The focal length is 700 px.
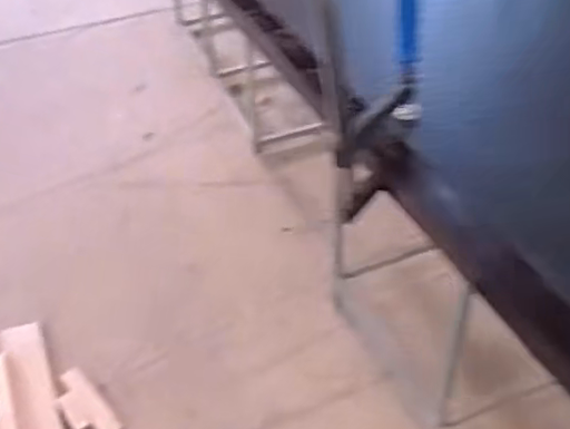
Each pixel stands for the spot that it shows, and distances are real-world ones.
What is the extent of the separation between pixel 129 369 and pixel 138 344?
8.5 centimetres

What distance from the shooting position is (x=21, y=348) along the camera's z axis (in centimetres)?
185.1

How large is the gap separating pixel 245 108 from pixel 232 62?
30.8 cm

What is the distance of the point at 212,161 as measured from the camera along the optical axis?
2.450 m

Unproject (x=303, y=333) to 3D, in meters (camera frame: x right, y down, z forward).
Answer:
(0.048, 0.314, 1.832)

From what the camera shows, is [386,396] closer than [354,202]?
No

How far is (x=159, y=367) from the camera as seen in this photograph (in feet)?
5.980

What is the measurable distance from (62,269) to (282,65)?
1242 mm

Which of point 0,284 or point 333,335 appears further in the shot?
point 0,284

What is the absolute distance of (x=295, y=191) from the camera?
8.142ft

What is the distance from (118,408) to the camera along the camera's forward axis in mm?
1731

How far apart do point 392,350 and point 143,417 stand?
64.2 cm

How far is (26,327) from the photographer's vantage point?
6.305 ft

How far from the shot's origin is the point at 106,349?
1889mm

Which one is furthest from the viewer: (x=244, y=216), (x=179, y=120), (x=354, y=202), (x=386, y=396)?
(x=179, y=120)

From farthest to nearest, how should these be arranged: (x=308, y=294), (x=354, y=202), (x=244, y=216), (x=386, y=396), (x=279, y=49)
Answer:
1. (x=244, y=216)
2. (x=308, y=294)
3. (x=386, y=396)
4. (x=279, y=49)
5. (x=354, y=202)

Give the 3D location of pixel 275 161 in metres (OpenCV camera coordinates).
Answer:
(-0.034, -0.189, 2.475)

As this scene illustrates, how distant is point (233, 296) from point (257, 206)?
32.7 cm

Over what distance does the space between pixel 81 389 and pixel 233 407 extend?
0.395 meters

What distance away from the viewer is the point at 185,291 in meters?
2.019

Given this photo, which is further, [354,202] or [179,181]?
[179,181]

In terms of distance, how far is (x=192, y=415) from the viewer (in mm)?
1710

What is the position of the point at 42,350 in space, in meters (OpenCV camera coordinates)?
(-0.649, 0.364, 1.862)
